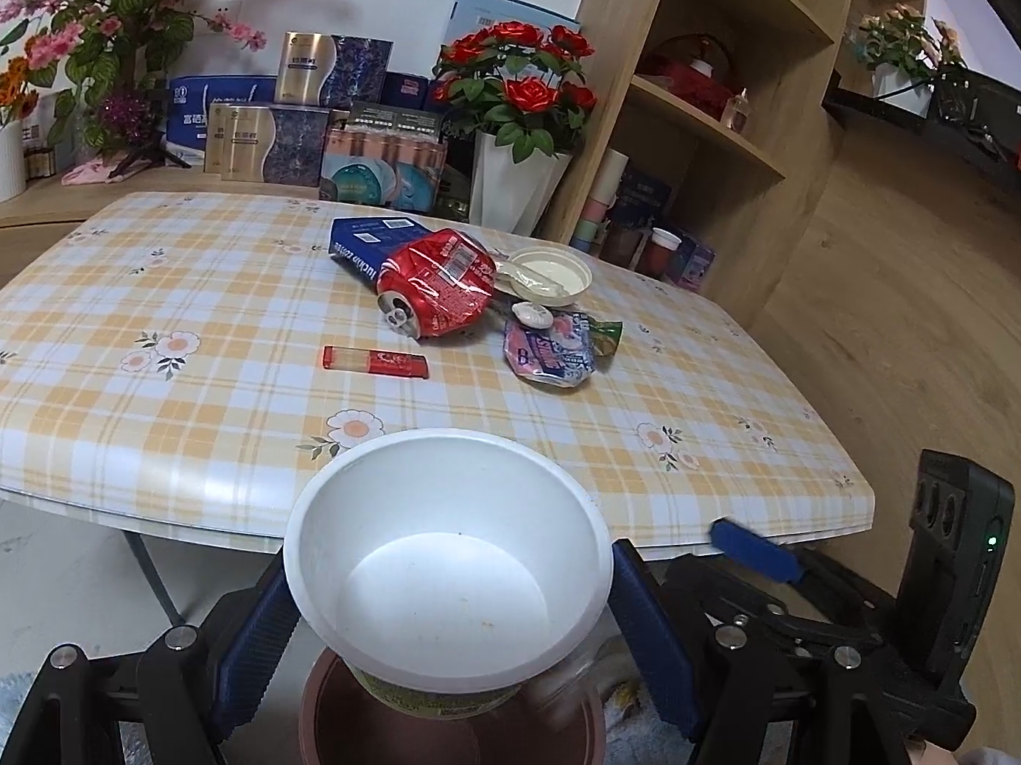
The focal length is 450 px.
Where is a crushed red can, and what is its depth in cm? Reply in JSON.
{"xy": [434, 285], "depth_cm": 39.5}
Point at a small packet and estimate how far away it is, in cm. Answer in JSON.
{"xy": [557, 358], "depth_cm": 40.1}
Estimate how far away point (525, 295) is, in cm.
43.7
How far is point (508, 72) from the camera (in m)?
0.548
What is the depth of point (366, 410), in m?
0.322
